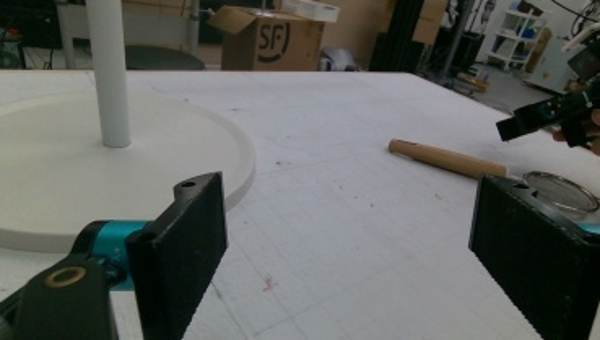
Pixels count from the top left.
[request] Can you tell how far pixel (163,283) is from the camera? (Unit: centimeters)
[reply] The camera is 6.8 cm from pixel (163,283).
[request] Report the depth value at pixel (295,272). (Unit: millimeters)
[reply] 209 mm or so.
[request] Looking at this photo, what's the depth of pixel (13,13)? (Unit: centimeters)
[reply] Depth: 208.2 cm.
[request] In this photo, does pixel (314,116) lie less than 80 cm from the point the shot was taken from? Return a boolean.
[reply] True
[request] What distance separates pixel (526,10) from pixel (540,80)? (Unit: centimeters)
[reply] Roughly 87.5 cm.
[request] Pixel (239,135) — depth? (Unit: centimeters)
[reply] Approximately 32.5 cm.
